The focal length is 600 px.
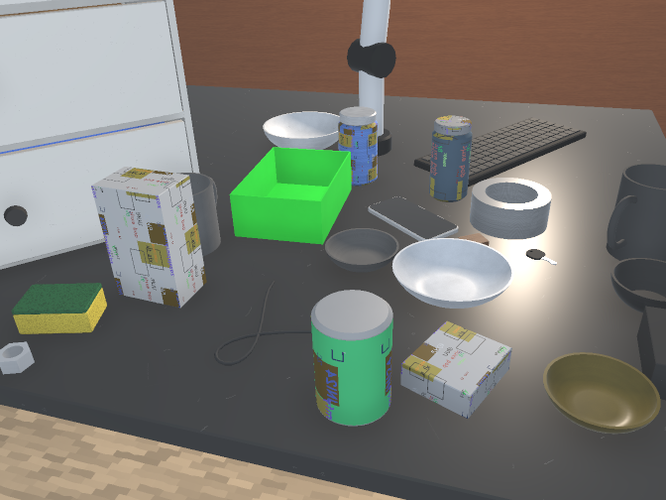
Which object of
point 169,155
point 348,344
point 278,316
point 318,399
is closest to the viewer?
point 348,344

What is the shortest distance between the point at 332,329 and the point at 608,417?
0.904ft

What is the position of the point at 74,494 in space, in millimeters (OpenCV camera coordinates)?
(-644, 610, 1501)

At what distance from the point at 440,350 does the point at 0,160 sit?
0.60 meters

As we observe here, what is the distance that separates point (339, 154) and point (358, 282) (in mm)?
301

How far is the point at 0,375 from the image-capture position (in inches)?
25.42

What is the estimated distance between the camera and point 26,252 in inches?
32.83

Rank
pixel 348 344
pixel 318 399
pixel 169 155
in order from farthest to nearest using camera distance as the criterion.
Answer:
pixel 169 155 → pixel 318 399 → pixel 348 344

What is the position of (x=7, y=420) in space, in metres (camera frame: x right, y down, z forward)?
(-0.935, 0.489, 1.729)

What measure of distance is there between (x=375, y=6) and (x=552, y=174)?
1.404 ft

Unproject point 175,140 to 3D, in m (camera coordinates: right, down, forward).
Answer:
(-0.228, -0.159, 0.875)

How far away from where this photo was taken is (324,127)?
1.26 m

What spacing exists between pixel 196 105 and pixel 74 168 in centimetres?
72.2

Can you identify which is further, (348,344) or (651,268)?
(651,268)

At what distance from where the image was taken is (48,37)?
73.8cm

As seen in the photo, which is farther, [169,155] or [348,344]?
[169,155]

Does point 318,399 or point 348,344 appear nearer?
point 348,344

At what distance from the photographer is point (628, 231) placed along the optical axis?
78.1cm

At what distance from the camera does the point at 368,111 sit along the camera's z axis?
1.00 meters

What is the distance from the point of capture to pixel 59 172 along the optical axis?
81.2 centimetres

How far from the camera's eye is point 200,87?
164.4 cm

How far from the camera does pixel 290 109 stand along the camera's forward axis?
1444mm

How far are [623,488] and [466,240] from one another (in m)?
0.37
